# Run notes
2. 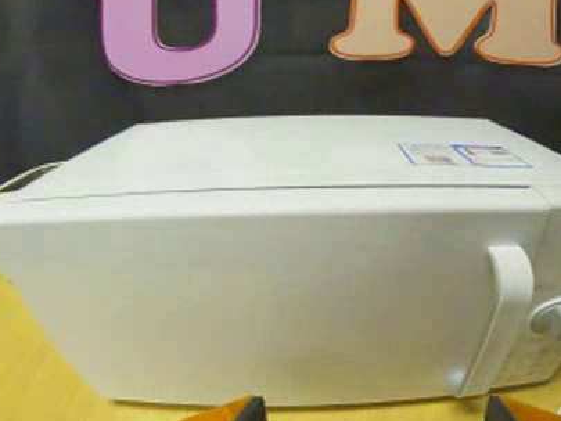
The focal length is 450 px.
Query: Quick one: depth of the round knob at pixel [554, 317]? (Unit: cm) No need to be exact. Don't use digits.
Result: Twenty-six centimetres
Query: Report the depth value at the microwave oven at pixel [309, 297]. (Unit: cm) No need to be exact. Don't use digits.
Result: Twenty-five centimetres
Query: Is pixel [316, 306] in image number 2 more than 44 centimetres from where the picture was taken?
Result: No
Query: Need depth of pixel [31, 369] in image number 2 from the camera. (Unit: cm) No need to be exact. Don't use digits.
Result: Forty-one centimetres
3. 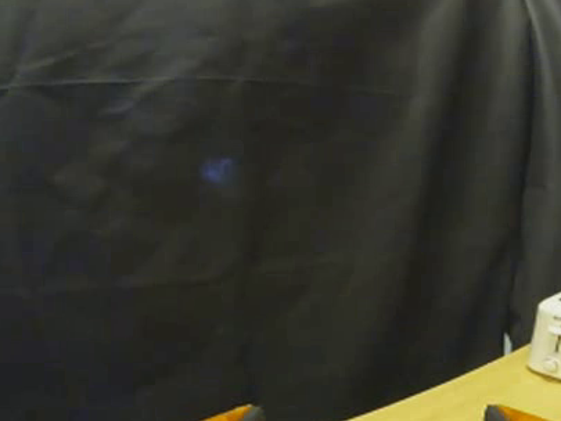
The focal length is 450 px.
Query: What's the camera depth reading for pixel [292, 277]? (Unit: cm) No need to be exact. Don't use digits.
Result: Seventy-two centimetres
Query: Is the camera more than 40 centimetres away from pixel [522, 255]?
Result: Yes
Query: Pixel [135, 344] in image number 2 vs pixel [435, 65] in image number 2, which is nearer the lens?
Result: Pixel [135, 344] in image number 2
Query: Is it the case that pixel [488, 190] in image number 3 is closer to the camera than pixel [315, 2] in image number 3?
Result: No
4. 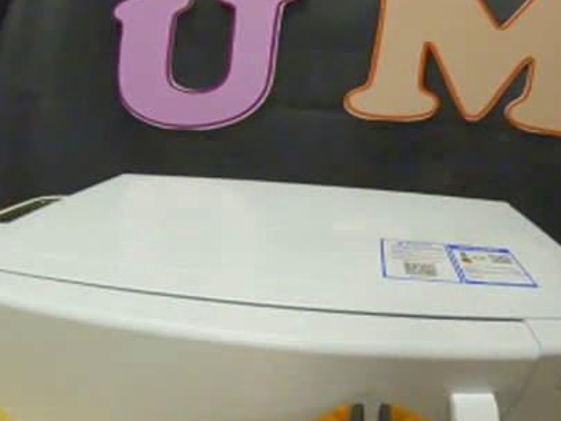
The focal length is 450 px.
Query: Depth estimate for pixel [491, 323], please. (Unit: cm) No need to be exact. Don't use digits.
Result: Seventeen centimetres
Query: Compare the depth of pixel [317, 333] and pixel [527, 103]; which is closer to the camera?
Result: Pixel [317, 333]
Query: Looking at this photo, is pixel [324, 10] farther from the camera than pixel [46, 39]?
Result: No
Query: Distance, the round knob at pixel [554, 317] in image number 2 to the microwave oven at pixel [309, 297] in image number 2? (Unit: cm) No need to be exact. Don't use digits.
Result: Eighteen centimetres
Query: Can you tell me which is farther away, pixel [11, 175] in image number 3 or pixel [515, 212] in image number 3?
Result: Pixel [515, 212] in image number 3
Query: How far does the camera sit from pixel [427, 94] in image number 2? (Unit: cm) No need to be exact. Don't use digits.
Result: Sixty centimetres
